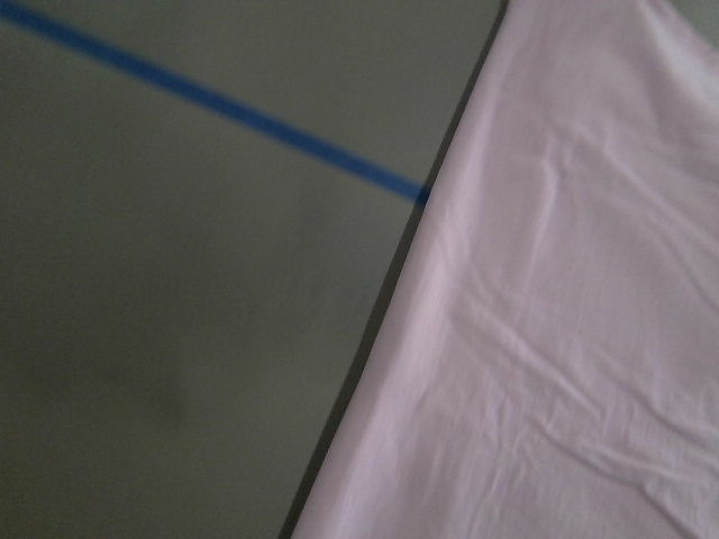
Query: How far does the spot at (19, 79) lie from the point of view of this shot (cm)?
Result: roughly 22.3cm
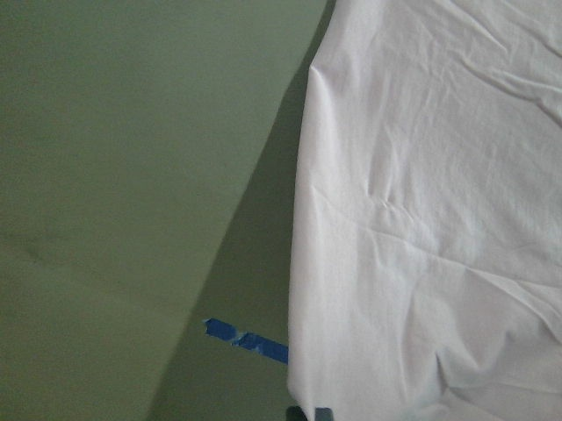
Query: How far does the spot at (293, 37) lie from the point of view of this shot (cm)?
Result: roughly 25.3cm
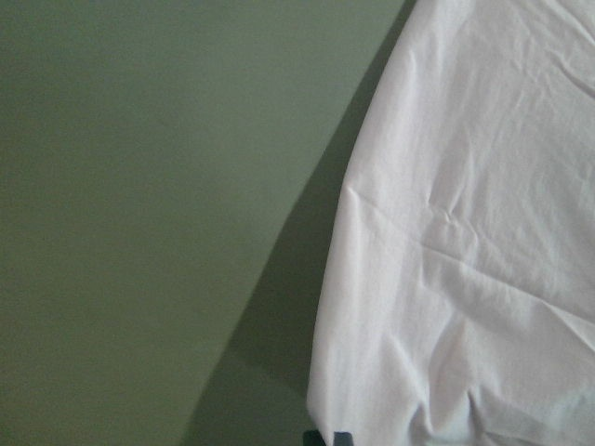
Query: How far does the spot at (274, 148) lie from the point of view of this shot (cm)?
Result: roughly 21.8cm
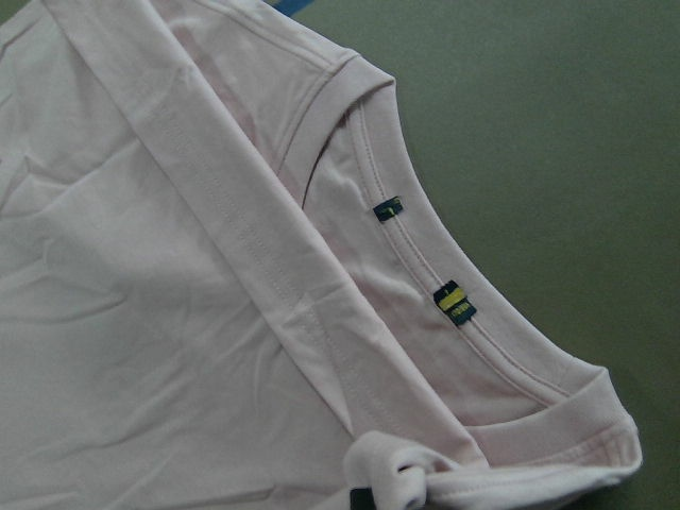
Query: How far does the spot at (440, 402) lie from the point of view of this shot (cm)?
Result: roughly 20.6cm
